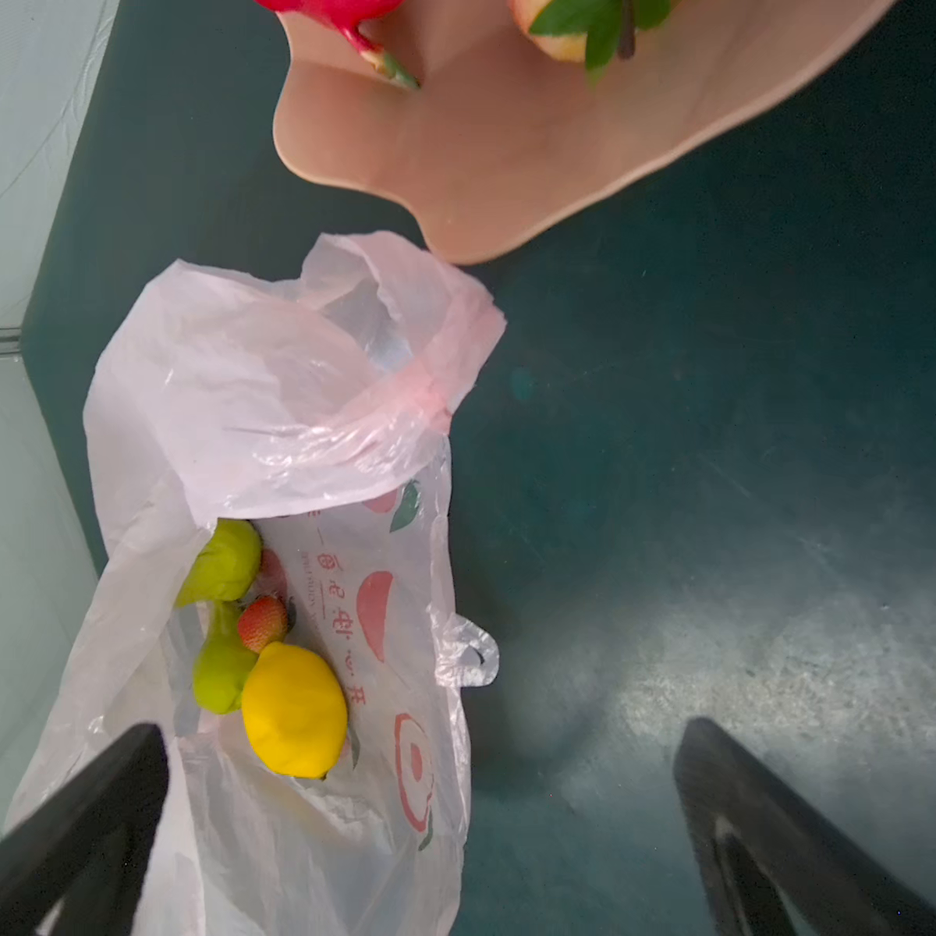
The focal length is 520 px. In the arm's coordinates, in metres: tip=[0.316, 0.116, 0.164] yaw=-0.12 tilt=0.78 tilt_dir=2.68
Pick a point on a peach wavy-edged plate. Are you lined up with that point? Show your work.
Peach wavy-edged plate: pixel (492, 150)
Going straight down, the gripper lands at: (675, 523)
Error right in the image: about -0.066 m
Error up in the image: about 0.129 m
Image right, in the arm's axes = (cos(yaw), sin(yaw)) = (cos(-0.12), sin(-0.12)) = (0.993, -0.120)
Image up, in the arm's axes = (-sin(yaw), cos(yaw)) = (0.120, 0.993)
Move = error right * image right + error up * image up = -0.066 * (0.993, -0.120) + 0.129 * (0.120, 0.993) = (-0.050, 0.136) m
New position = tip + move = (0.316, 0.116) + (-0.050, 0.136) = (0.266, 0.252) m
Length of the move = sqrt((-0.050)^2 + 0.136^2) = 0.145 m
Lined up (within 0.02 m)? 0.145 >= 0.02, so no
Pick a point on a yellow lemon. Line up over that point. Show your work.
Yellow lemon: pixel (295, 710)
Going straight down, the gripper lands at: (675, 523)
Error right in the image: about -0.214 m
Error up in the image: about -0.169 m
Image right, in the arm's axes = (cos(yaw), sin(yaw)) = (cos(-0.12), sin(-0.12)) = (0.993, -0.120)
Image up, in the arm's axes = (-sin(yaw), cos(yaw)) = (0.120, 0.993)
Move = error right * image right + error up * image up = -0.214 * (0.993, -0.120) + (-0.169) * (0.120, 0.993) = (-0.233, -0.142) m
New position = tip + move = (0.316, 0.116) + (-0.233, -0.142) = (0.083, -0.026) m
Length of the move = sqrt((-0.233)^2 + (-0.142)^2) = 0.273 m
Lined up before moving (within 0.02 m)? 0.273 >= 0.02, so no
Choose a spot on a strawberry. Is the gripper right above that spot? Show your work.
Strawberry: pixel (264, 622)
Going straight down, the gripper lands at: (675, 523)
Error right in the image: about -0.270 m
Error up in the image: about -0.134 m
Image right, in the arm's axes = (cos(yaw), sin(yaw)) = (cos(-0.12), sin(-0.12)) = (0.993, -0.120)
Image up, in the arm's axes = (-sin(yaw), cos(yaw)) = (0.120, 0.993)
Move = error right * image right + error up * image up = -0.270 * (0.993, -0.120) + (-0.134) * (0.120, 0.993) = (-0.284, -0.101) m
New position = tip + move = (0.316, 0.116) + (-0.284, -0.101) = (0.032, 0.015) m
Length of the move = sqrt((-0.284)^2 + (-0.101)^2) = 0.301 m
Lined up (within 0.02 m)? 0.301 >= 0.02, so no
